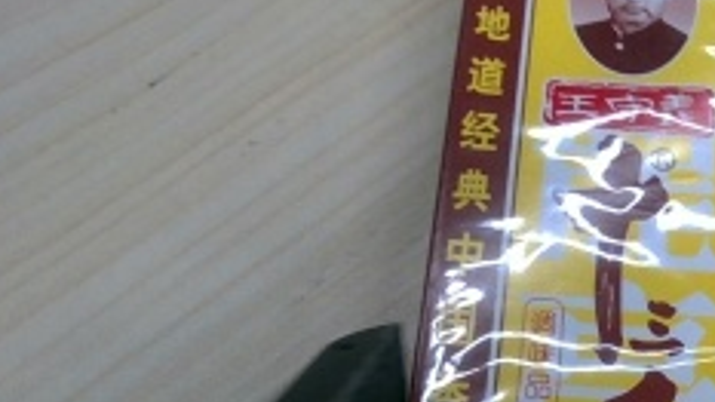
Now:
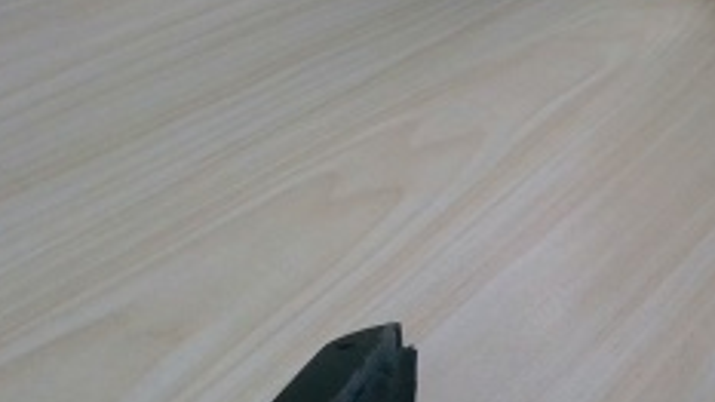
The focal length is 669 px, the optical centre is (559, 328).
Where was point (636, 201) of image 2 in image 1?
out of view
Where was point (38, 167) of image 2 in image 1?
out of view
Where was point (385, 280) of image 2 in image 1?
out of view
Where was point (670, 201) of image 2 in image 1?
out of view
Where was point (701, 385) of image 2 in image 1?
out of view
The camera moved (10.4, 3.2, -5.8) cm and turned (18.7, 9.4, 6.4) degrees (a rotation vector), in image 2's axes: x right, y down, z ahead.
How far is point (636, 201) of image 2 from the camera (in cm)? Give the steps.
In image 1: out of view, so can't triangulate
Depth by eye ≈ 23.3 cm
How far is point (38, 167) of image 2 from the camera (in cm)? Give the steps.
In image 1: out of view, so can't triangulate
Depth by eye ≈ 21.2 cm
